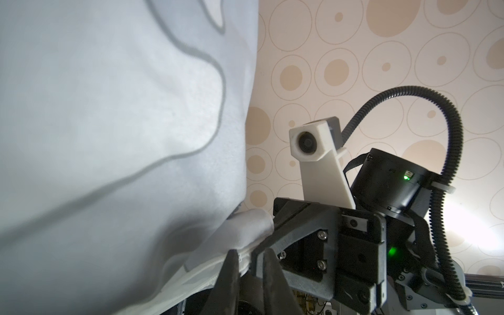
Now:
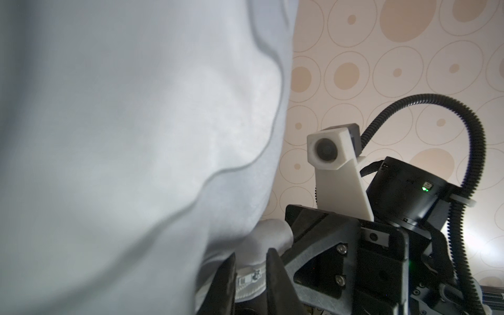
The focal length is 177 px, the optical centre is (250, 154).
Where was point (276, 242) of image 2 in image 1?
[256, 229]
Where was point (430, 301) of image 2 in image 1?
[414, 286]
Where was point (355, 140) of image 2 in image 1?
[334, 132]
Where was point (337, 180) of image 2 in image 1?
[317, 172]
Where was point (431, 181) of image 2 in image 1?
[412, 170]
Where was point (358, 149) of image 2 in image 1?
[338, 141]
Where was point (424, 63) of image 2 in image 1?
[411, 56]
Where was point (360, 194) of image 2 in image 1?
[341, 183]
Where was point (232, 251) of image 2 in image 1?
[210, 235]
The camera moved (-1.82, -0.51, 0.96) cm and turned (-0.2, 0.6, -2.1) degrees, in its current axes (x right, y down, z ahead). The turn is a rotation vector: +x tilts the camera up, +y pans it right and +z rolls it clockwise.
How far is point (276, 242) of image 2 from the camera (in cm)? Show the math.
Same point in image 1: (256, 229)
Lens distortion: small, but non-square pixels can throw off triangulation
Estimated depth ~ 11.9 cm
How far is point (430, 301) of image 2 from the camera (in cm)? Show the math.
Same point in image 1: (414, 286)
Lens distortion: small, but non-square pixels can throw off triangulation
Estimated depth ~ 17.8 cm
